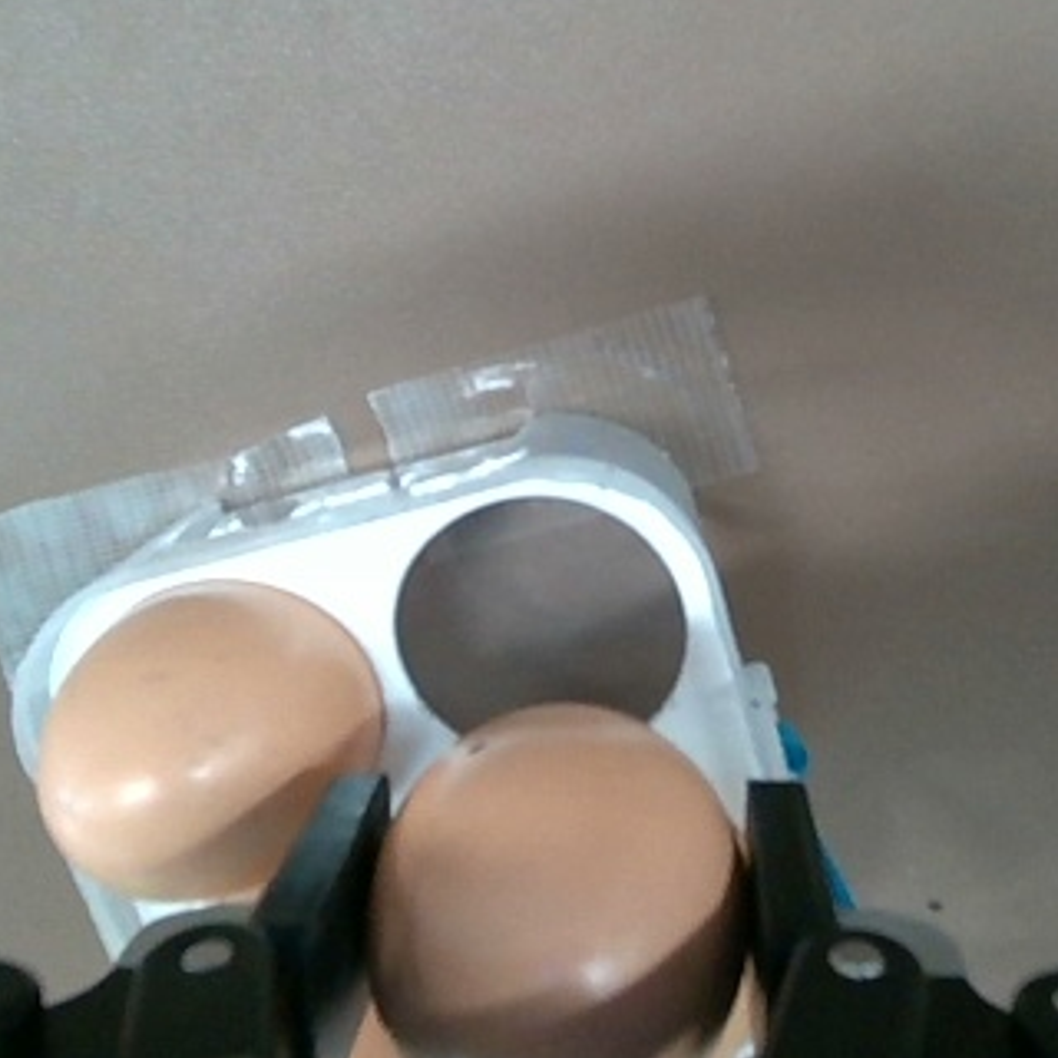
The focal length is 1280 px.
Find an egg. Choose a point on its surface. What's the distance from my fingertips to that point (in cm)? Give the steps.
Where the fingertips would meet: at (571, 851), depth: about 16.4 cm
Egg: at (203, 725), depth: about 16.0 cm
Forward = object depth - fingertip depth = 16.0 - 16.4 = -0.4 cm
Right of the fingertips: about -4.6 cm
Down from the fingertips: about -1.7 cm
Total distance = sqrt(forward^2 + right^2 + down^2) = sqrt((-0.4)^2 + (-4.6)^2 + (-1.7)^2) = 4.9 cm
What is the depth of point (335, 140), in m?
0.20
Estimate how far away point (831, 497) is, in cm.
21.3
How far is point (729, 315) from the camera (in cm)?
20.6
